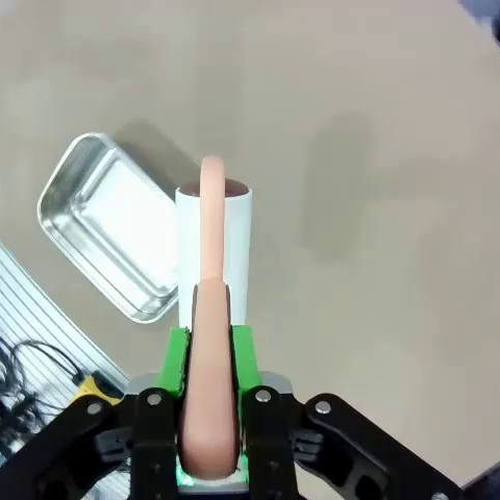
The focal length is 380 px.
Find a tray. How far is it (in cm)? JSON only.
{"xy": [103, 210], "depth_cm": 42.4}
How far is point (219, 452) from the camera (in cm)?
10.3
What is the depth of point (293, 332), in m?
0.401
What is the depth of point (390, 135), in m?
0.323
